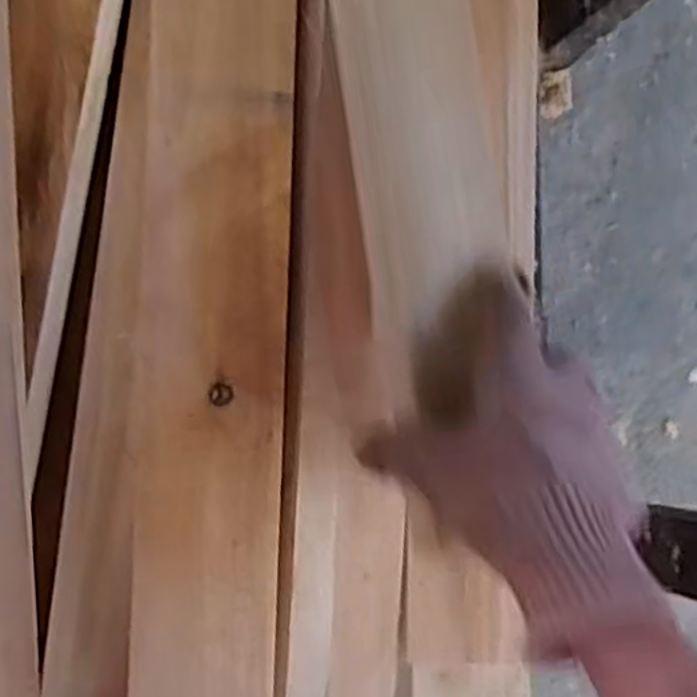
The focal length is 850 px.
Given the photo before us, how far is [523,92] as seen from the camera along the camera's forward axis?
51.9cm

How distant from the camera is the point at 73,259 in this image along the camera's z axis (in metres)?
0.419

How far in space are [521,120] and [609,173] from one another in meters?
0.313

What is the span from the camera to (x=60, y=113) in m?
0.414

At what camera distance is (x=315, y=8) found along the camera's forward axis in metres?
0.449

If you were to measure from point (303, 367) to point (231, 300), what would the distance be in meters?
0.054

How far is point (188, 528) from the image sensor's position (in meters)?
0.407

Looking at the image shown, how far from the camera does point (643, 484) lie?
0.771 meters

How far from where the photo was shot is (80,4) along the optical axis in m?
0.414

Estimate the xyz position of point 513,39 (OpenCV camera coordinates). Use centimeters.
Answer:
(9.2, -17.5, 51.7)

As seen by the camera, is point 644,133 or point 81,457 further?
point 644,133

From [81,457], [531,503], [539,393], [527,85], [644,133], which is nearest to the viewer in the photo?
[531,503]

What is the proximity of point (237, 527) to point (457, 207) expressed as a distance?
190mm

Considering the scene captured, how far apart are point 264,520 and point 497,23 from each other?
0.311m

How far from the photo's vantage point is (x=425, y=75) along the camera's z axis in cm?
43.3

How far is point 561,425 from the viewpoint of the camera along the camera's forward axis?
363mm

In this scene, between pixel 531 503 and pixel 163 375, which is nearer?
pixel 531 503

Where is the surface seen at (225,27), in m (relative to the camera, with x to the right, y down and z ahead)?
(-0.062, -0.159, 0.434)

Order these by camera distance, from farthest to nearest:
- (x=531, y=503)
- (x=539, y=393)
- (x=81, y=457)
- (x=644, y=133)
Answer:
(x=644, y=133), (x=81, y=457), (x=539, y=393), (x=531, y=503)

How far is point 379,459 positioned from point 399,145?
15.1 centimetres

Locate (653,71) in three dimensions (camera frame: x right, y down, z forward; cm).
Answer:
(26.8, -24.5, 82.1)

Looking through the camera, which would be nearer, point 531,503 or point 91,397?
point 531,503
